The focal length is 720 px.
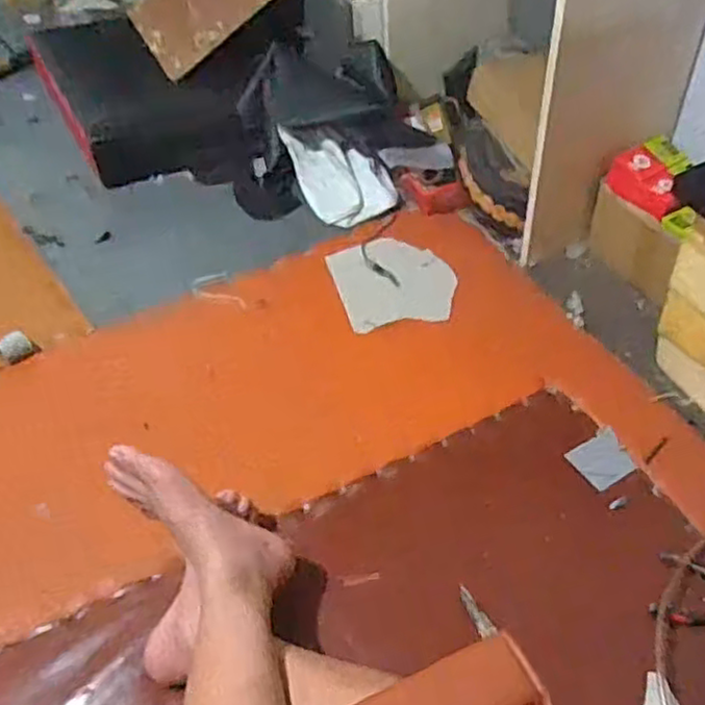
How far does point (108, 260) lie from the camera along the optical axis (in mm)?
1330

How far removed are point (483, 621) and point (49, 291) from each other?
35.13 inches

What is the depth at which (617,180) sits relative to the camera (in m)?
1.165

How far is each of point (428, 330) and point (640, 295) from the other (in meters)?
0.366

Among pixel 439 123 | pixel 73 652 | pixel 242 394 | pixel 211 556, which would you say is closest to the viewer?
pixel 211 556

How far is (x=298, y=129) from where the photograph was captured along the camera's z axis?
1.454m

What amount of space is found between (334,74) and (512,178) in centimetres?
40.4

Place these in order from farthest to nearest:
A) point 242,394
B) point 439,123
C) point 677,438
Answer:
point 439,123 → point 242,394 → point 677,438

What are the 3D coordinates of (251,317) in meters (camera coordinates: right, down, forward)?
(-0.157, -0.049, 1.237)

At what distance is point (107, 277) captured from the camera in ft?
4.272

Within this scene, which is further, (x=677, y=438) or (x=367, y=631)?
(x=677, y=438)

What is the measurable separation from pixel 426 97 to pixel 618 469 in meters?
0.829

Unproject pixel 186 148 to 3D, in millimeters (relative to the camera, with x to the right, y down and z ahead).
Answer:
(-296, -368, 1478)

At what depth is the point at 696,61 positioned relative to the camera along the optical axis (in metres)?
1.108

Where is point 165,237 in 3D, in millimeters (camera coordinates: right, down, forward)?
(-317, -188, 1366)

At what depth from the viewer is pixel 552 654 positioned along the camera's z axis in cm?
81.0

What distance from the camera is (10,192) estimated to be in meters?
1.474

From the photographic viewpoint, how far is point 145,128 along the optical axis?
58.55 inches

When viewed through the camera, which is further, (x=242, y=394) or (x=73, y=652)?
(x=242, y=394)

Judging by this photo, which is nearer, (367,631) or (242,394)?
(367,631)

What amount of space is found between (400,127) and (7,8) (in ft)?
3.607

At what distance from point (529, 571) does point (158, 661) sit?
460 millimetres

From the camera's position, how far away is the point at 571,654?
0.812 metres
